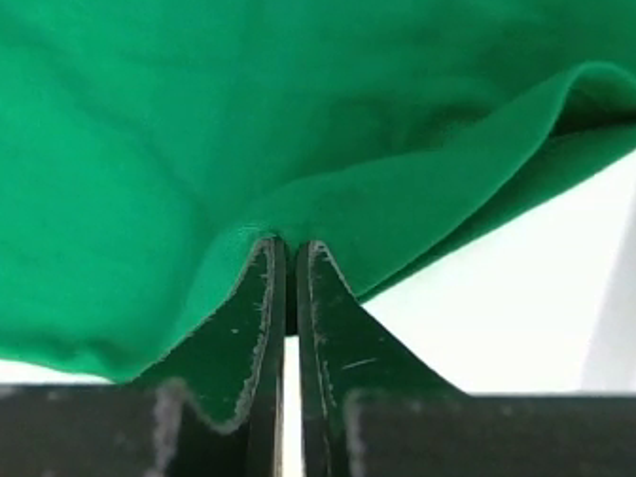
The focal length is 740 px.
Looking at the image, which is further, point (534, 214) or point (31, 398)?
point (534, 214)

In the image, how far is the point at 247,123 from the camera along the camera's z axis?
24.0 centimetres

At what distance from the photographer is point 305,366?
0.09 m

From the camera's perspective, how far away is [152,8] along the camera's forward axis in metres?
0.23

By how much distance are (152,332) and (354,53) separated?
0.409ft

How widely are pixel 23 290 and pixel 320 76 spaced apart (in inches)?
5.55

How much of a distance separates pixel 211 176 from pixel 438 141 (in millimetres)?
77

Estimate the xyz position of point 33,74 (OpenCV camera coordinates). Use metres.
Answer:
(-0.099, -0.057, 0.249)

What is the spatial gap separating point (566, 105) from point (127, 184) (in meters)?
0.15

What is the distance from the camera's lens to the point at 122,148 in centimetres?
25.2

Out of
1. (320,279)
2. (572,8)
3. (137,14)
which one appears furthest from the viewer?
(137,14)

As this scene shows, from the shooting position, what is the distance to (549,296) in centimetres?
23.4

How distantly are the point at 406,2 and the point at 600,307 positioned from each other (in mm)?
111

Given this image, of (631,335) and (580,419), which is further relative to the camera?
(631,335)

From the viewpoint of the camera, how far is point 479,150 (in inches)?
7.85

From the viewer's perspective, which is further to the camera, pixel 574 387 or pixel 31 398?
pixel 574 387

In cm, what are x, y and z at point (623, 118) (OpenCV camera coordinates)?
(8.8, -3.5, 21.2)

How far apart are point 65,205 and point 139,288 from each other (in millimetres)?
40

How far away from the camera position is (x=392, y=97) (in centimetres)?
22.6

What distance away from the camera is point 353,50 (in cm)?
22.7

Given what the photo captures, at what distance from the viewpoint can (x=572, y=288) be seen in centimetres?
23.1

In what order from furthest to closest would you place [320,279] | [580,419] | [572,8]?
[572,8] > [320,279] > [580,419]

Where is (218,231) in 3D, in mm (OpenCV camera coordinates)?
(-34, -3, 252)
